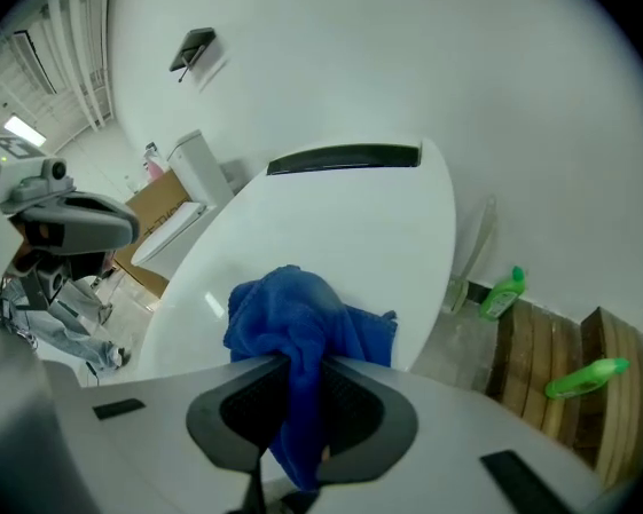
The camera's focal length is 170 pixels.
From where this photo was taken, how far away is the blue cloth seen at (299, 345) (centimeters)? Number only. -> 9.4
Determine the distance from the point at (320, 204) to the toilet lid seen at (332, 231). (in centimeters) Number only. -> 5.7
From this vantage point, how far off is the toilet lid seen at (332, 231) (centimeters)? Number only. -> 18.7
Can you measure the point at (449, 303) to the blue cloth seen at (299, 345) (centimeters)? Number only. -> 65.1
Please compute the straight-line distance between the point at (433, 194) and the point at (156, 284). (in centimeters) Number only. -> 135.3
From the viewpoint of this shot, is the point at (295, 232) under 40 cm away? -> Yes.
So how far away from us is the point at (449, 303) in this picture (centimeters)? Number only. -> 52.9
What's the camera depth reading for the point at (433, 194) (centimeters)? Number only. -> 17.6
